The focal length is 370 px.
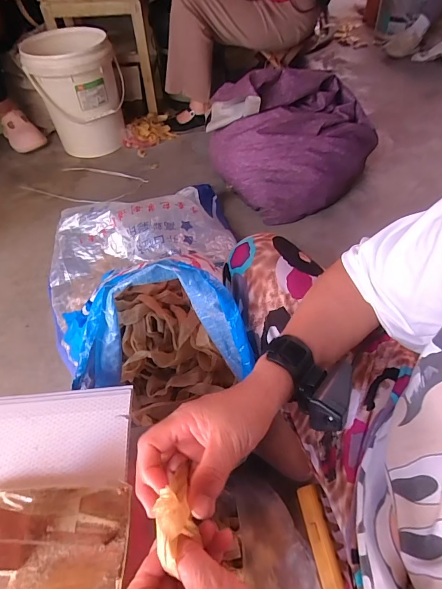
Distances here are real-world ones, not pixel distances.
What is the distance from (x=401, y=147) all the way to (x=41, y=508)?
5.032 feet

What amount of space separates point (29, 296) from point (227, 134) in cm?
74.4

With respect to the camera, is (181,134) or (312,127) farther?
(181,134)

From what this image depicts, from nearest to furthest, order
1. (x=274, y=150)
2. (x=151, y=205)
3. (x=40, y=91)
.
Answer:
(x=151, y=205) < (x=274, y=150) < (x=40, y=91)

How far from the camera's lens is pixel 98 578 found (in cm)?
28.0

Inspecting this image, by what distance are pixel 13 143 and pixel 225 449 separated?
5.159 feet

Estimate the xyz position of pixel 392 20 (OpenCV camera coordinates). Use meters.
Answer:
(0.972, -1.551, 2.065)

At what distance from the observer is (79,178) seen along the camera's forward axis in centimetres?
131.0

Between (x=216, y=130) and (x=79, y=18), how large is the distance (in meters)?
0.660

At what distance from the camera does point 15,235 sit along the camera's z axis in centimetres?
112.7

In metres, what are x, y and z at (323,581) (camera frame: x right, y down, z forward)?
(0.125, 0.353, 0.448)

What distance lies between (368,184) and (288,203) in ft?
1.048

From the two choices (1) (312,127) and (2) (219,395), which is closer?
(2) (219,395)

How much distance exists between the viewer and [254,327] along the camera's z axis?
0.458 metres

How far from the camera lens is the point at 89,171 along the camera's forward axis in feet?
4.366

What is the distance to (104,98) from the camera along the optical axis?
1.261m

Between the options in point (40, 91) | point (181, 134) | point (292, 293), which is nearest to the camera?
point (292, 293)

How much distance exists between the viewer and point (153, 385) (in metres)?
0.716

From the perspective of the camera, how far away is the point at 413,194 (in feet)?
3.807

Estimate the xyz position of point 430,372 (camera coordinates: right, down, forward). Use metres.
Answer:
(0.187, 0.070, 0.326)

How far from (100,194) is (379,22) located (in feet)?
6.567

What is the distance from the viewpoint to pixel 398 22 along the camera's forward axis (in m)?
2.080

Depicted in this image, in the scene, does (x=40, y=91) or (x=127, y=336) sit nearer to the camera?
(x=127, y=336)
